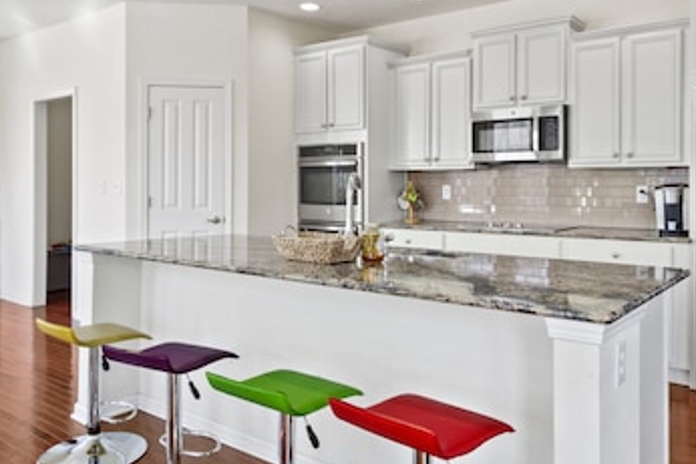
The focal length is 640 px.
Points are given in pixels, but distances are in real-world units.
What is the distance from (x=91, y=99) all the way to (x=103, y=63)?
1.14 ft

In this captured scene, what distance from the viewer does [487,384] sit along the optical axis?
2.25m

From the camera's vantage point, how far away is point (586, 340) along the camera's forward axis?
165cm

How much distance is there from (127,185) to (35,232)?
1.88 metres

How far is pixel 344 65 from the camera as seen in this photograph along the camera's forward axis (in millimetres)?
5374

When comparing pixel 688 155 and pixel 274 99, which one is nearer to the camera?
pixel 688 155

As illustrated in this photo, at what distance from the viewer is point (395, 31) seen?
19.3ft

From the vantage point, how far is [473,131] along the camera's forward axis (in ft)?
16.5

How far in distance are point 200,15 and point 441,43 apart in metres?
2.09

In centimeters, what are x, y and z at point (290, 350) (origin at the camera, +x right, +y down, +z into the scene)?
(-24, 51, 287)

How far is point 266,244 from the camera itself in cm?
340

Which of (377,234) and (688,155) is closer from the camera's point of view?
(377,234)

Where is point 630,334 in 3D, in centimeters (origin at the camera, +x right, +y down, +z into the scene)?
(85, 30, 191)

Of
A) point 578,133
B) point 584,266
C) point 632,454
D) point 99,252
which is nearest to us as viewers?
point 632,454

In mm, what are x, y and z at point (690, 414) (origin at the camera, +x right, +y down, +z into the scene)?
(1865, 985, 3491)

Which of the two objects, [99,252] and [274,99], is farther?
[274,99]

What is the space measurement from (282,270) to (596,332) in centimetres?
120

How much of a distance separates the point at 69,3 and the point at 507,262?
454 centimetres

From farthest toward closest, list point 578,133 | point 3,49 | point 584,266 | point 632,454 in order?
point 3,49 → point 578,133 → point 584,266 → point 632,454

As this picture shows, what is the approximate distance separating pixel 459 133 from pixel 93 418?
331 centimetres

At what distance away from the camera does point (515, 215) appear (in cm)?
511

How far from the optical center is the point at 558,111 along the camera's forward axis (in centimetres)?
451

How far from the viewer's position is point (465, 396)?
231cm
